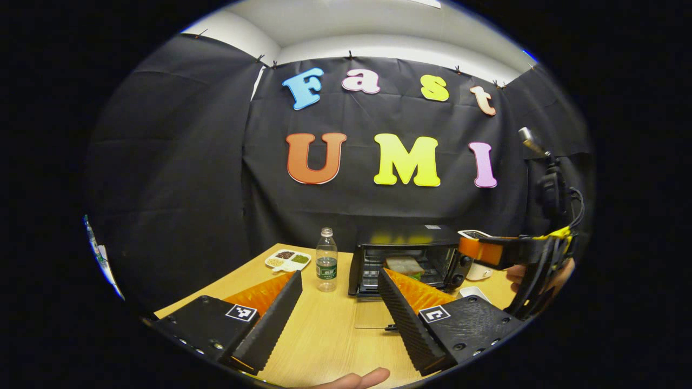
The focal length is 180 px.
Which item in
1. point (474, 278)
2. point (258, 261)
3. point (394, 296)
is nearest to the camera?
point (394, 296)

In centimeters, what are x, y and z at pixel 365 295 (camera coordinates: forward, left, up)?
(38.9, -5.9, -29.1)

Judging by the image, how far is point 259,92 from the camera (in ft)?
2.68

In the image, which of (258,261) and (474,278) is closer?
(474,278)

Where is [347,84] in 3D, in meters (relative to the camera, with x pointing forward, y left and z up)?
(0.800, -0.023, 0.751)

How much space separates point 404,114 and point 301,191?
718mm

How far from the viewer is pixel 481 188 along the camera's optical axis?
714 mm

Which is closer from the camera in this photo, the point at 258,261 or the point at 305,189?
the point at 258,261

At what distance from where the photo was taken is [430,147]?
2.567 ft

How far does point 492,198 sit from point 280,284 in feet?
3.49

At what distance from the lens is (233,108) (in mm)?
679

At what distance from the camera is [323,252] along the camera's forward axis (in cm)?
42.5

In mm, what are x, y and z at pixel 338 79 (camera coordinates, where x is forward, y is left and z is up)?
(799, 31, 809)

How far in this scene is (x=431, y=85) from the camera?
75.3 cm

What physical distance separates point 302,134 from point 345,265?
0.74 m

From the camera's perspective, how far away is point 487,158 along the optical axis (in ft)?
2.27

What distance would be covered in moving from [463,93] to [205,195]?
1.61 meters

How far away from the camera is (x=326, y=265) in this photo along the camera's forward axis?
42.1 cm

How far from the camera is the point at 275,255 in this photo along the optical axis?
24.52 inches

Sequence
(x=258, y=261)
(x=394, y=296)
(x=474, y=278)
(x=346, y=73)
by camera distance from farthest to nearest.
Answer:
(x=346, y=73) → (x=258, y=261) → (x=474, y=278) → (x=394, y=296)

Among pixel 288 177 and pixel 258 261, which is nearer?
pixel 258 261

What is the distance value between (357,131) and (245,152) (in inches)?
24.85

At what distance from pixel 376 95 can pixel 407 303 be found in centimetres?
102.3
